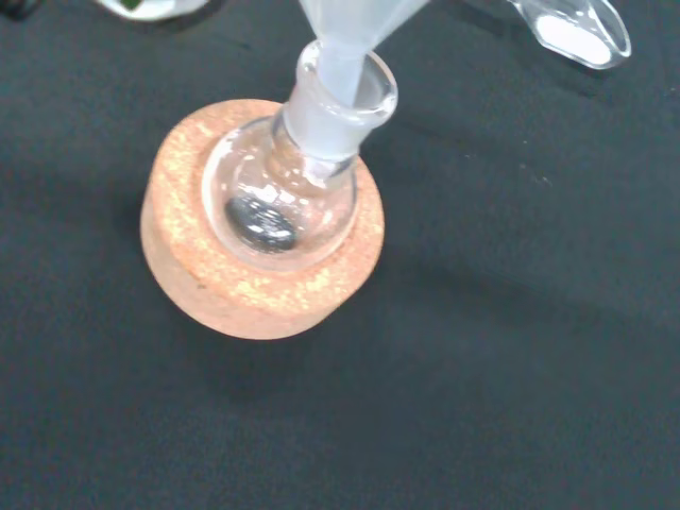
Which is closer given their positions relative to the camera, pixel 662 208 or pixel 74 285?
pixel 74 285

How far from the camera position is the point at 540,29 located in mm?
348

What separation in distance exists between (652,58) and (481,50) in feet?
0.420

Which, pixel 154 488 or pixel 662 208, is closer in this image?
pixel 154 488

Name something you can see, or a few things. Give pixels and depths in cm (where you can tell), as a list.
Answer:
- cork ring (259, 228)
- flask (282, 197): 19.3 cm

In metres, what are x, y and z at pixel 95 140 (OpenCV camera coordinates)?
(-0.086, -0.040, 0.227)

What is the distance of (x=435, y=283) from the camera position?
26.2 cm

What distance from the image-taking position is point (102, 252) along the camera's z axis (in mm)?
213

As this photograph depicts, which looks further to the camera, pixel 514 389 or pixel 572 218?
pixel 572 218

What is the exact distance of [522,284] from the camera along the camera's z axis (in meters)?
0.280

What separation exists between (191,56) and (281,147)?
0.327 ft

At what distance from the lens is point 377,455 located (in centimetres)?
22.4

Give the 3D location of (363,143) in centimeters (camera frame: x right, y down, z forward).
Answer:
(0.9, -4.8, 27.5)

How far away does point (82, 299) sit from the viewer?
0.205 meters

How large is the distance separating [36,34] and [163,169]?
83 millimetres

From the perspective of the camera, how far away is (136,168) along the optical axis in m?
0.229

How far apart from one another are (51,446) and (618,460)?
0.211 metres

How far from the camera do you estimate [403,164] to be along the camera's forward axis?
0.916ft
